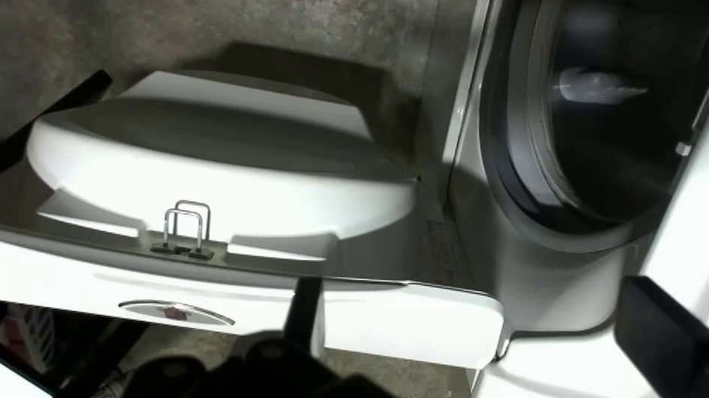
<question>Looking at this photo, is the door seen at column 224, row 156 or the surface at column 187, row 352 farther from where the picture was taken?</question>
<answer>The surface at column 187, row 352</answer>
<question>Report the depth value at the surface at column 647, row 92. [inches]</question>
<answer>About 35.2 inches</answer>
<question>For this image, determine the depth of the surface at column 105, row 97. [inches]</question>
<answer>About 50.6 inches</answer>
